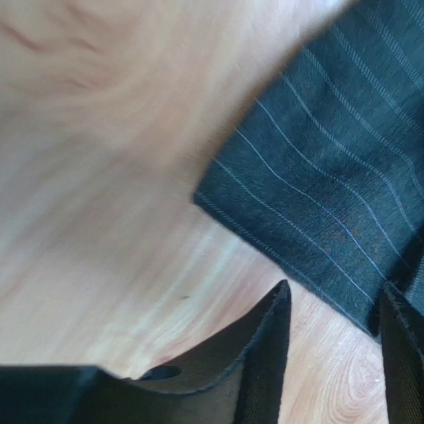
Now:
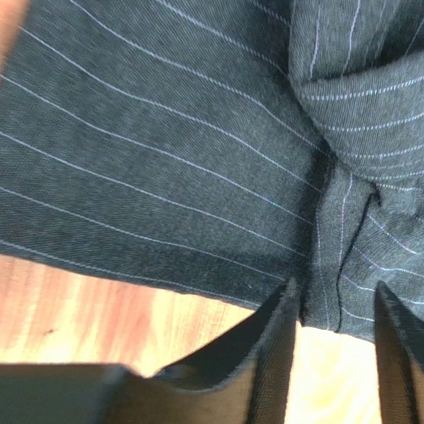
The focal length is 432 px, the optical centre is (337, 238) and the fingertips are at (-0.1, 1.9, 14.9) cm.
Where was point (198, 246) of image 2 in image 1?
[334, 258]
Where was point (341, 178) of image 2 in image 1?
out of view
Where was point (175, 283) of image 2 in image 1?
[312, 283]
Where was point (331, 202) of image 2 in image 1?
out of view
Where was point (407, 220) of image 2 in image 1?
out of view
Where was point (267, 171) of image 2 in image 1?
[395, 215]
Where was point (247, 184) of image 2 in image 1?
[380, 220]
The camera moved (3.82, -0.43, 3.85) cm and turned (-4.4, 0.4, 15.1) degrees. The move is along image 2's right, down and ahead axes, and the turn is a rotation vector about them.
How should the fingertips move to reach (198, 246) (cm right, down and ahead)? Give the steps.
Same point in image 1: (334, 258)
Lens distortion: small
Corrected for the turn = (334, 258) rotated by (4.4, -0.4, -15.1) degrees = (332, 226)
Parallax in x = 332 − 198 = 134 px
Pixels from centre = 332 − 337 = -5 px
Depth = (focal length × move right − pixels from centre × move ahead) / parallax = (432 × 3.82 − (-5) × 3.85) / 134 = (1650.24 − (-19.25)) / 134 = 1669.49 / 134 = 12.5 cm
Right of the camera = (x − centre x) × depth / focal length = (198 − 337) × 12.5 / 432 = -4.0 cm
Down from the camera = (y − centre y) × depth / focal length = (246 − 238) × 12.5 / 432 = 0.2 cm
Offset = (right, down, depth) − fingertips = (-4.0, 0.2, 12.5) − (-0.1, 1.9, 14.9) = (-3.9, -1.7, -2.4) cm
Between the fingers? no
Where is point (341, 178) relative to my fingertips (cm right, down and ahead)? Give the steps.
Same point in image 1: out of view, so can't triangulate
Estimated depth ≈ 13.8 cm
Right of the camera = (x − centre x) × depth / focal length = (341 − 337) × 13.8 / 432 = 0.1 cm
Down from the camera = (y − centre y) × depth / focal length = (178 − 238) × 13.8 / 432 = -1.9 cm
Offset = (right, down, depth) − fingertips = (0.1, -1.9, 13.8) − (-0.1, 1.9, 14.9) = (0.2, -3.8, -1.1) cm
Between the fingers? no
